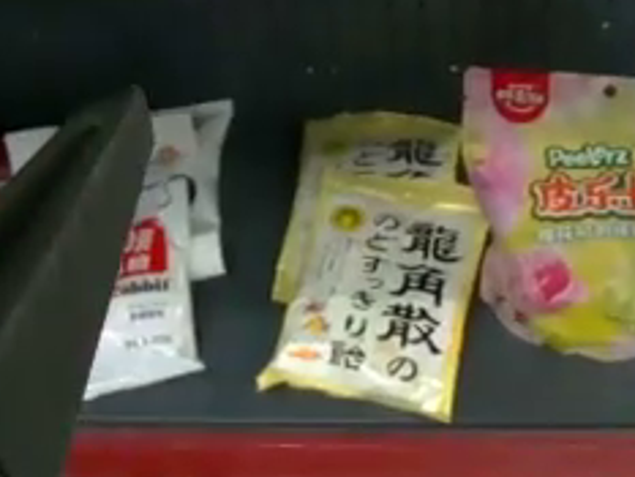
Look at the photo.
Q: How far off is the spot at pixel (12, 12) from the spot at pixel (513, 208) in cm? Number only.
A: 43.9
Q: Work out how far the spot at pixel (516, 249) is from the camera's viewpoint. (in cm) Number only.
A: 57.7
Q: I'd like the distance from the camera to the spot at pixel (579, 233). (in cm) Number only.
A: 55.6
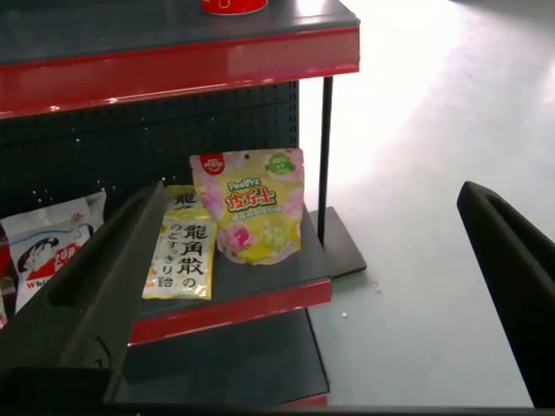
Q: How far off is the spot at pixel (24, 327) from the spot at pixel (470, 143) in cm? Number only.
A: 187.7
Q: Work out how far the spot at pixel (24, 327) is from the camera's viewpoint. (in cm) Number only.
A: 7.2
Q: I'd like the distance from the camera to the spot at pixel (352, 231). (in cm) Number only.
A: 135.5
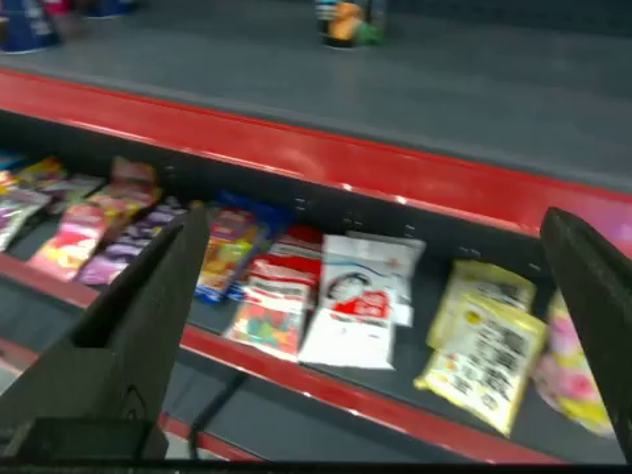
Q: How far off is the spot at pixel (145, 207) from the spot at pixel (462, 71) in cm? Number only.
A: 72.1
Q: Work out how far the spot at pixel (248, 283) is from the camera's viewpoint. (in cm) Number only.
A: 73.7
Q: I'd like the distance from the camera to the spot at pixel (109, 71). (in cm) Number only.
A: 44.0
